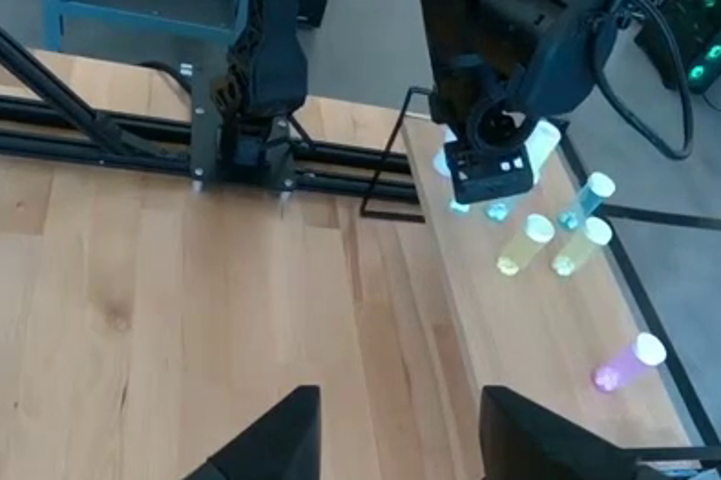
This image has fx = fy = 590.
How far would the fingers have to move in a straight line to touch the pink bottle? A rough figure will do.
17 inches

